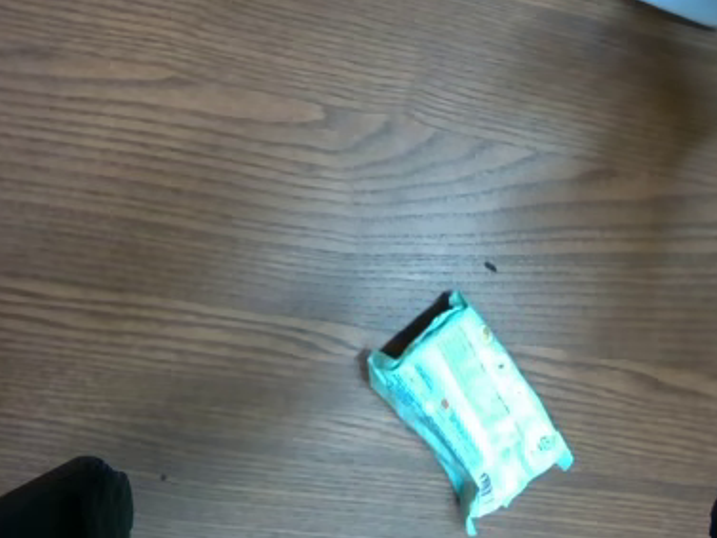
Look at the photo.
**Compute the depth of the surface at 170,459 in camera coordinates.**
Approximately 13.7 inches.

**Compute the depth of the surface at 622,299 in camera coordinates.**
Approximately 14.8 inches.

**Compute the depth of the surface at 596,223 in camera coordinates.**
Approximately 14.8 inches.

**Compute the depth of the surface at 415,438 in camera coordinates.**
Approximately 14.2 inches.

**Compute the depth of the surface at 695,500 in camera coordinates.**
Approximately 14.9 inches.

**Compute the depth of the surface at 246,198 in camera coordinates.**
Approximately 13.9 inches.

